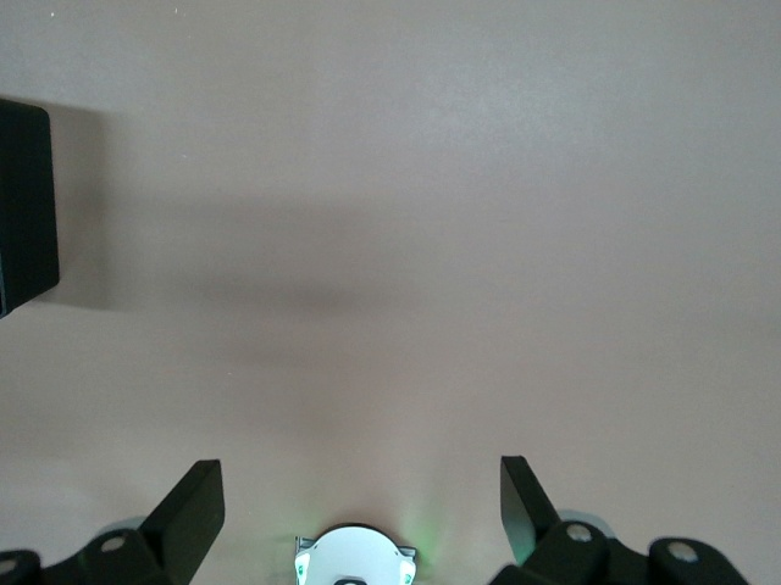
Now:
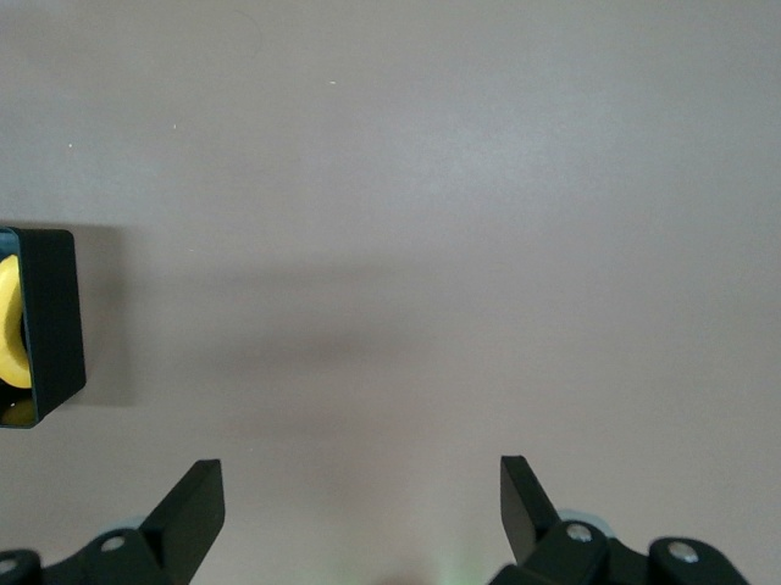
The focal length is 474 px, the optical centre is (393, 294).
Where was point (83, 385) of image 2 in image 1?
[56, 283]
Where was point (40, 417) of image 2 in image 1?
[8, 311]
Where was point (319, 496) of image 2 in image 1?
[292, 425]
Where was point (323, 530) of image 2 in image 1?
[293, 458]
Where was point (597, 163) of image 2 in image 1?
[628, 120]
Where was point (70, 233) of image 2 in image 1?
[46, 112]
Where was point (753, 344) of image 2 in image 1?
[744, 328]
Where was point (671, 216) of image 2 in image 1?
[693, 187]
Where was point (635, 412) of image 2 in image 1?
[617, 380]
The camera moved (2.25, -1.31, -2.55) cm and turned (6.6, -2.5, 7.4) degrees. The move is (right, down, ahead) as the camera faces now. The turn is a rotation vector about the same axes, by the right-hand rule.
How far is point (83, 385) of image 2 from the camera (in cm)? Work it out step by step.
In image 1: (56, 283)
Lens distortion: small
Without the rotation = (56, 283) rotated by (-6.6, 2.5, -7.4) degrees = (88, 379)
Disparity in y = 379 − 385 = -6 px, too small to triangulate
Depth ≈ 65.0 cm
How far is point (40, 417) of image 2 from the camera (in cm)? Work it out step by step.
In image 1: (8, 311)
Lens distortion: small
Without the rotation = (8, 311) rotated by (-6.6, 2.5, -7.4) degrees = (44, 412)
Disparity in y = 412 − 417 = -5 px, too small to triangulate
Depth ≈ 56.2 cm
